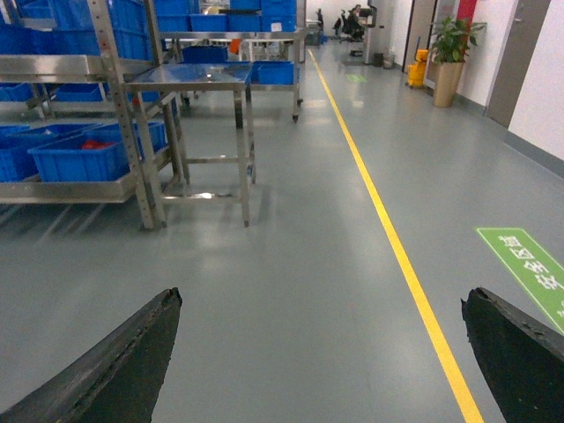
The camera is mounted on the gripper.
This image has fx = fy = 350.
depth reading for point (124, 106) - 5 feet.
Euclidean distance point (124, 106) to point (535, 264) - 7 feet.
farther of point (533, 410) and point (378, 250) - Point (378, 250).
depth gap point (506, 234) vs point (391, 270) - 1 foot.
